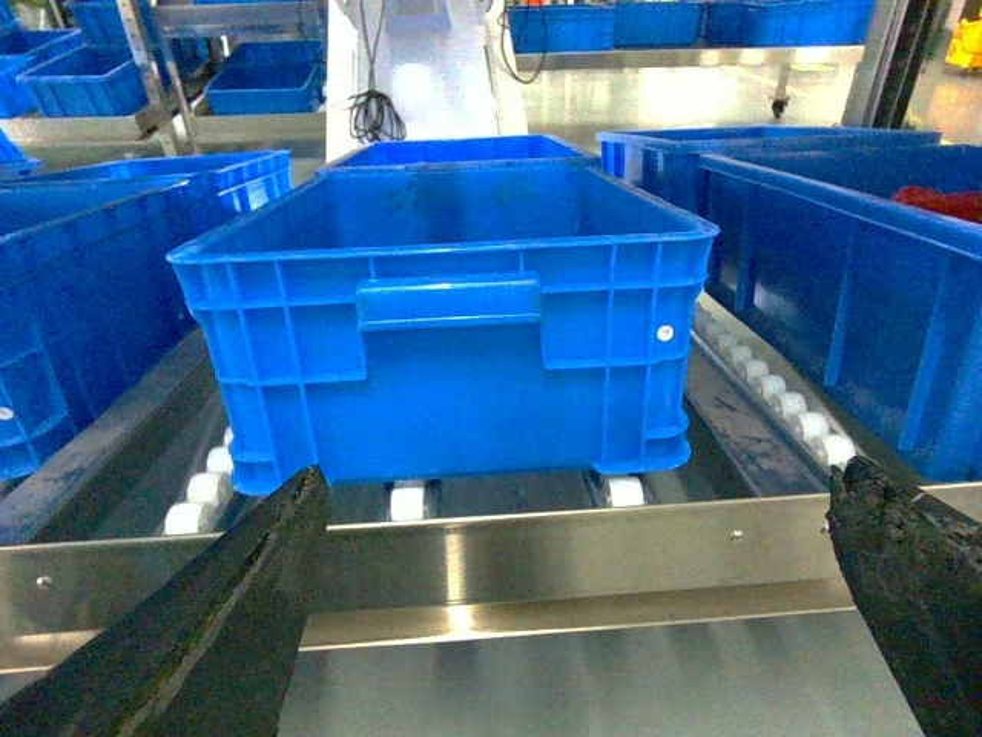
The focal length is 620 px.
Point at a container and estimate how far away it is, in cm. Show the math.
Position in the image: (434, 321)
Edge pixels: (206, 336), (693, 308)
Size in pixels = √((693 − 206)² + (336 − 308)²) = 488 px
Real size ≈ 29.0 cm
Depth = focal length × real size ÷ size in pixels = 620 × 29.0 ÷ 488 = 36.8 cm
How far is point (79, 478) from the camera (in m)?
0.410
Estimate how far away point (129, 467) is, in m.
0.457
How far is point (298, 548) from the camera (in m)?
0.087
